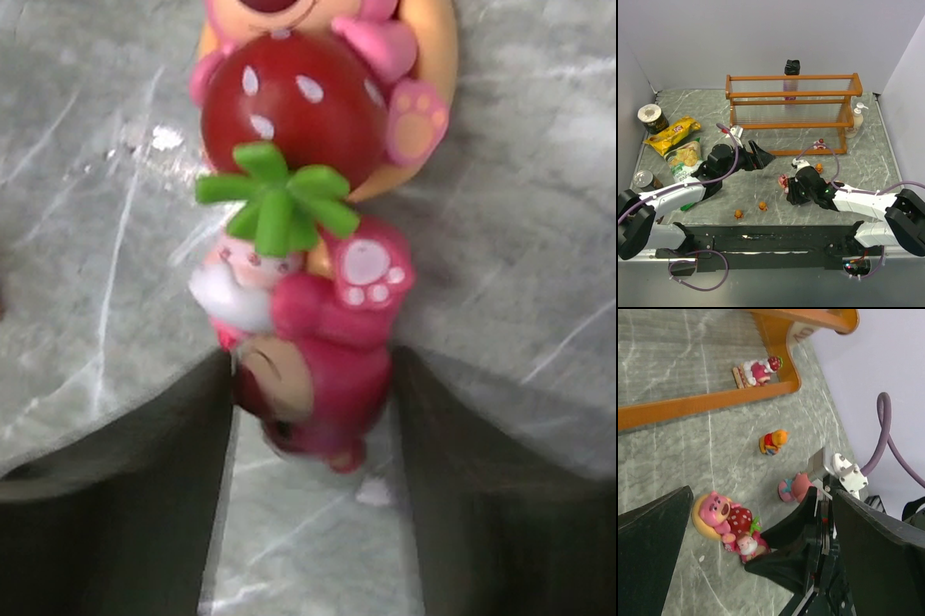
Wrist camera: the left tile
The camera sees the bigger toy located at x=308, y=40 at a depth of 0.092 m.
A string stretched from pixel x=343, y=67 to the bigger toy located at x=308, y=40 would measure 0.007 m.
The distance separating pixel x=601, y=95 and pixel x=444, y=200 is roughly 0.038 m.
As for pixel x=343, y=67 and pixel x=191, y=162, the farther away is pixel x=191, y=162.
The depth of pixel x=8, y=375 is 0.194 m.
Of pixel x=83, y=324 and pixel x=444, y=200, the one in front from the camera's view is pixel x=444, y=200.
